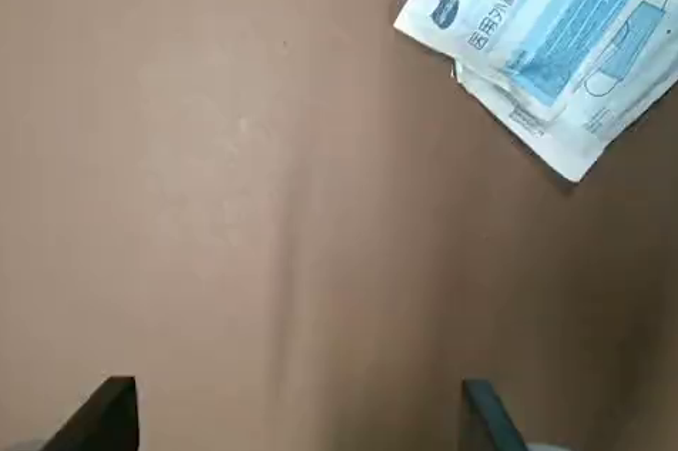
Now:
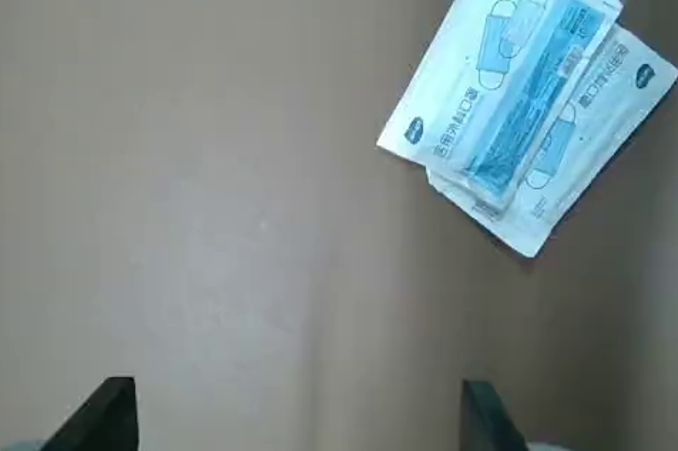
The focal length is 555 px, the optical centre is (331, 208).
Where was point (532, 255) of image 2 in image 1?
[575, 179]
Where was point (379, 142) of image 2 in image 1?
[397, 24]
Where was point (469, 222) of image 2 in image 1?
[501, 131]
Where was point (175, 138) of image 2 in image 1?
[127, 8]
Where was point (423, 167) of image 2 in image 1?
[452, 60]
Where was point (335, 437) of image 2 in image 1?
[326, 359]
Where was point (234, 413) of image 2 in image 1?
[214, 331]
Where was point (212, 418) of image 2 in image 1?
[190, 336]
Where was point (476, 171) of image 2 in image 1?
[522, 70]
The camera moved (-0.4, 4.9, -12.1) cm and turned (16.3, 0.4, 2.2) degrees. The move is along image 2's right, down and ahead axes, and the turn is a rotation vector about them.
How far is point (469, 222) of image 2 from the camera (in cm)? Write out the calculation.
In image 1: (501, 131)
Lens distortion: small
Without the rotation = (501, 131) rotated by (-16.3, -0.4, -2.2) degrees = (497, 283)
Parallax in y = 283 - 222 = 61 px
Pixels from centre = 283 - 208 = 75 px
Depth = (focal length * move down - pixels from centre * move ahead) / parallax = (555 * 4.9 - 75 * (-12.1)) / 61 = (2719.5 - (-907.5)) / 61 = 3627 / 61 = 59.5 cm
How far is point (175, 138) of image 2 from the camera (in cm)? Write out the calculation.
In image 1: (127, 8)
Lens distortion: small
Without the rotation = (127, 8) rotated by (-16.3, -0.4, -2.2) degrees = (130, 181)
Parallax in x = 130 - 175 = -45 px
Pixels from centre = 130 - 331 = -201 px
Depth = (focal length * move right - pixels from centre * move ahead) / parallax = (555 * (-0.4) - (-201) * (-12.1)) / (-45) = (-222 - 2432.1) / (-45) = -2654.1 / (-45) = 59.0 cm
